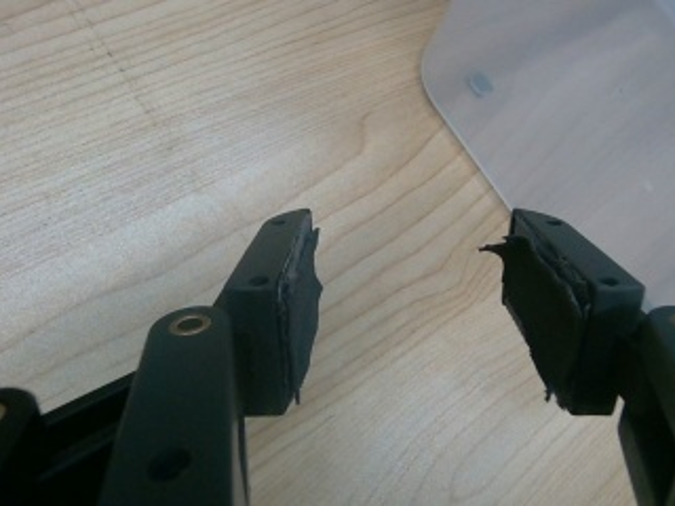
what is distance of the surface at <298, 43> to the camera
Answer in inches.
7.3 in.
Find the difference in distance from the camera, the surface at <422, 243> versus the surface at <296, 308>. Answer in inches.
3.3 in.
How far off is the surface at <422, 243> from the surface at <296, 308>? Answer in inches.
3.7 in.
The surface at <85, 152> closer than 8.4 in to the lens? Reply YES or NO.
YES.
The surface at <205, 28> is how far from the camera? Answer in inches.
7.0 in.
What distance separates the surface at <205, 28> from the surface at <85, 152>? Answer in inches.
2.6 in.
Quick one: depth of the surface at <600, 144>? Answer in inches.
6.8 in.
